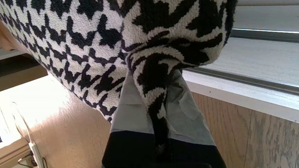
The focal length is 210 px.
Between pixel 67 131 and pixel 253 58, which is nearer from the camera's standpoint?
pixel 253 58

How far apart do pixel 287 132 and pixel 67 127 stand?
0.660 m

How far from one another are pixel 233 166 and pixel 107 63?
10.52 inches

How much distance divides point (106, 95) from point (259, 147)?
21.8 centimetres

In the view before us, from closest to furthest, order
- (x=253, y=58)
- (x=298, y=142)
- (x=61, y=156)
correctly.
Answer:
(x=253, y=58), (x=298, y=142), (x=61, y=156)

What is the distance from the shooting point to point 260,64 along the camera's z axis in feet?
0.559

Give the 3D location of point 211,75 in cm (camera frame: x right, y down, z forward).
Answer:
(6.2, -0.9, 21.4)

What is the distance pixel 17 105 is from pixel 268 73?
50.14 inches

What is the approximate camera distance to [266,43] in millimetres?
162

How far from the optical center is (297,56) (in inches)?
6.02

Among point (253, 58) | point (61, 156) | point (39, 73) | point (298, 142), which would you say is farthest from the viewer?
point (61, 156)

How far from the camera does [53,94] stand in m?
0.701

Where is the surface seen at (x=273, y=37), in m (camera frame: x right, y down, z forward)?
(0.091, -0.035, 0.158)

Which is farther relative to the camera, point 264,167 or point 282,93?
point 264,167

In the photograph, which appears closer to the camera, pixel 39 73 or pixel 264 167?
pixel 264 167

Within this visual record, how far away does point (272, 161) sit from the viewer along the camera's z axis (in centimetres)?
26.9

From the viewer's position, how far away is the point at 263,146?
268 millimetres

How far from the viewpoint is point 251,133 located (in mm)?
271

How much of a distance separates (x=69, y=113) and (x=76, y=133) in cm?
7.2

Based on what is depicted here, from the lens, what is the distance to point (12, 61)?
1.981 ft

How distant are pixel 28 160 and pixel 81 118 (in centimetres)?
82.0

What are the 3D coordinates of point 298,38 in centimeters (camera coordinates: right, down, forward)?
(10.3, -3.2, 14.8)

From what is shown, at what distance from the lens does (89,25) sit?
0.368 ft
